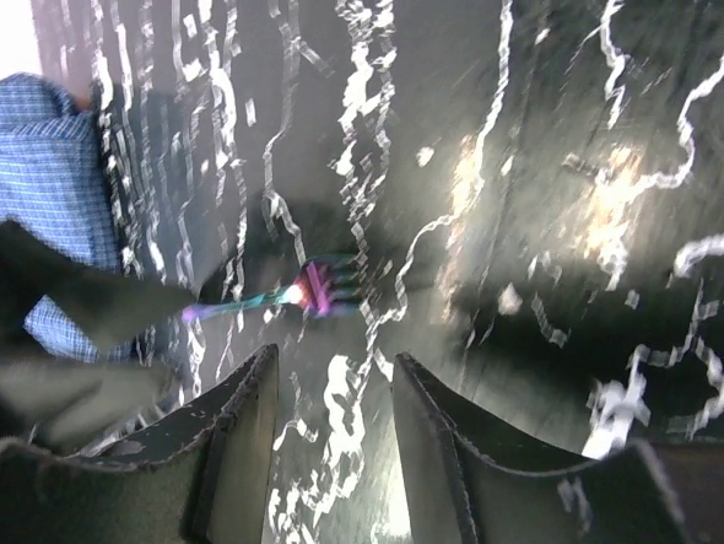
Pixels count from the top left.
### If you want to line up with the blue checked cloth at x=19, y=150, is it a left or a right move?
left

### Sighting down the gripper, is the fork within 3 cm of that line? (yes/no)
Yes.

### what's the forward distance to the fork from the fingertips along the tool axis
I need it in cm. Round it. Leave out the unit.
4

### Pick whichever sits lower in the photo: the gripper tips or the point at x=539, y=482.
The point at x=539, y=482.

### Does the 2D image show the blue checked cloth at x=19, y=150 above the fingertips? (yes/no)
Yes.

